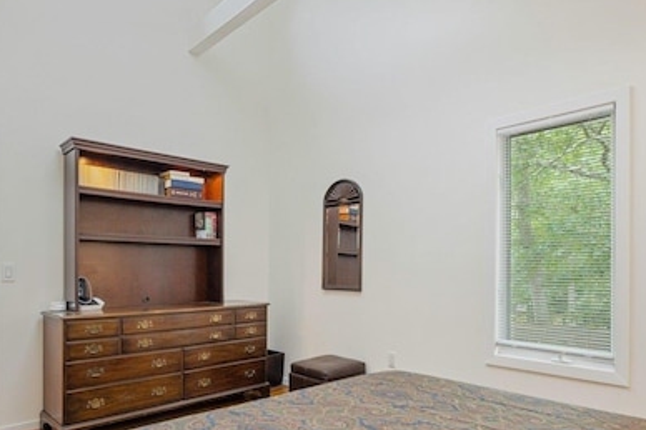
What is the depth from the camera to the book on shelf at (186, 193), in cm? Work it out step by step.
Edge pixels: (163, 191), (203, 193)
Actual size parallel to the image plane: about 34.7 cm
Apparent size = sqrt((203 - 163)^2 + (193 - 191)^2) = 40 px
Focal length: about 460 px
Distance = focal length * actual size / apparent size = 460 * 34.7 / 40 = 399.1 cm
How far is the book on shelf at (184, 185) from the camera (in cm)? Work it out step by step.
Edge pixels: (164, 183), (203, 187)
Actual size parallel to the image plane: about 33.6 cm
Apparent size = sqrt((203 - 164)^2 + (187 - 183)^2) = 39 px
Distance = focal length * actual size / apparent size = 460 * 33.6 / 39 = 396.3 cm
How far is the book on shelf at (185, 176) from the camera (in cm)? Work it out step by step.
Edge pixels: (160, 174), (204, 178)
Actual size parallel to the image plane: about 37.9 cm
Apparent size = sqrt((204 - 160)^2 + (178 - 174)^2) = 44 px
Distance = focal length * actual size / apparent size = 460 * 37.9 / 44 = 396.2 cm
